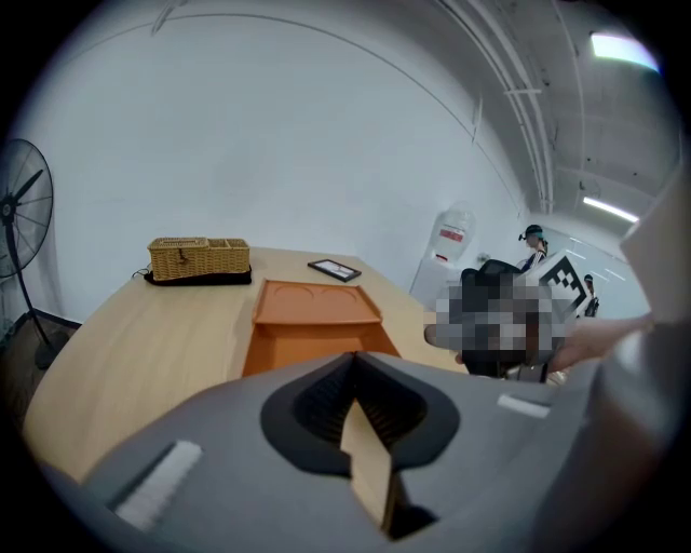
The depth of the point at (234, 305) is 34.2cm.
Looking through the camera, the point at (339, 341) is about 31.9cm away.
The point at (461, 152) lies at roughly 105.7cm from the camera.
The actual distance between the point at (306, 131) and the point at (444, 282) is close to 132.9cm.
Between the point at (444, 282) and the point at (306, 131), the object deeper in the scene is the point at (444, 282).
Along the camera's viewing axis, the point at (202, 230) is 63.1cm out.
